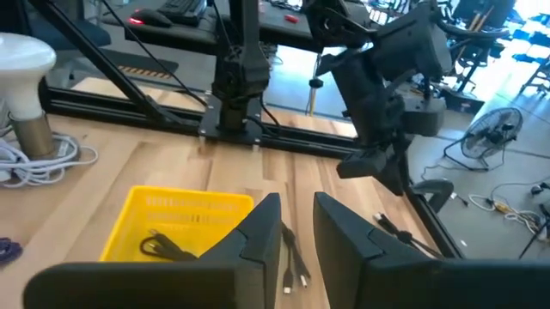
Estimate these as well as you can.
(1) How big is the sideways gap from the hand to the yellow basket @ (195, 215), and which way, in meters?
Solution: Left 0.115 m.
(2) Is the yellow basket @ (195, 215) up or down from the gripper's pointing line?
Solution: Down.
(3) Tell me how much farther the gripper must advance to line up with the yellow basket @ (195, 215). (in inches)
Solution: 8.9 in.
